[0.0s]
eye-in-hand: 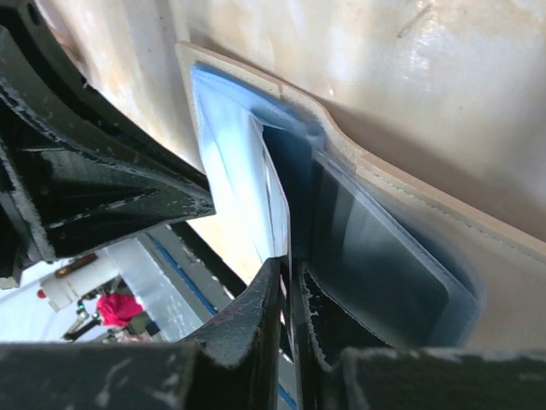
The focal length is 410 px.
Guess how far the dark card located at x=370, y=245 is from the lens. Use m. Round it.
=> 0.12 m.
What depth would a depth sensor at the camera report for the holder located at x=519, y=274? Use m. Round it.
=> 0.09 m.
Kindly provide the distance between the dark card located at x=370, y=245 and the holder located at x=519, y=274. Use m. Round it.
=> 0.04 m.
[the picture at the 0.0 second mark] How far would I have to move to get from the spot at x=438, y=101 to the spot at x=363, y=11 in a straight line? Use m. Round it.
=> 0.03 m.
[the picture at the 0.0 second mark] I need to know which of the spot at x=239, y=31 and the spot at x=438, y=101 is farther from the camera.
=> The spot at x=239, y=31.
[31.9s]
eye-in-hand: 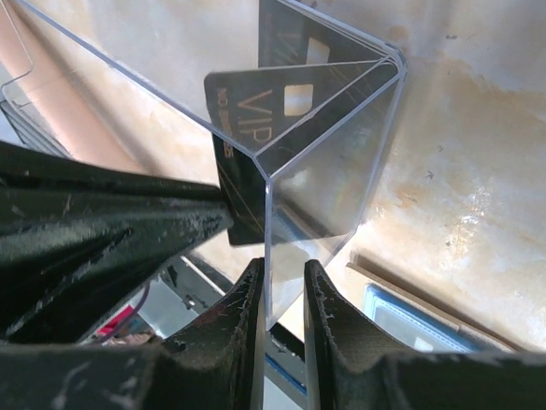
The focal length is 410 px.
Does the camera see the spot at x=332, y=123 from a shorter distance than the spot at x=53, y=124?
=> Yep.
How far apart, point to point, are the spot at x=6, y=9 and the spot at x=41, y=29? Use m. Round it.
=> 0.04 m.
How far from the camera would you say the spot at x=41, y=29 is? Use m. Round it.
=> 0.31 m.
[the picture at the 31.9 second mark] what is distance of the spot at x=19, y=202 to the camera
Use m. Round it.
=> 0.11 m.
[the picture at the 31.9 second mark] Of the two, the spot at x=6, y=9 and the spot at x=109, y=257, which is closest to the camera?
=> The spot at x=109, y=257.
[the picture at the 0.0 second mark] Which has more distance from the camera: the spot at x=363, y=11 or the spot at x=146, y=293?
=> The spot at x=146, y=293.
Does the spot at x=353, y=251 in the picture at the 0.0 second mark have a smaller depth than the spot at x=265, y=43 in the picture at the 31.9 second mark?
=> Yep.
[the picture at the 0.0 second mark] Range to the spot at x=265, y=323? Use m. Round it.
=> 0.09 m.
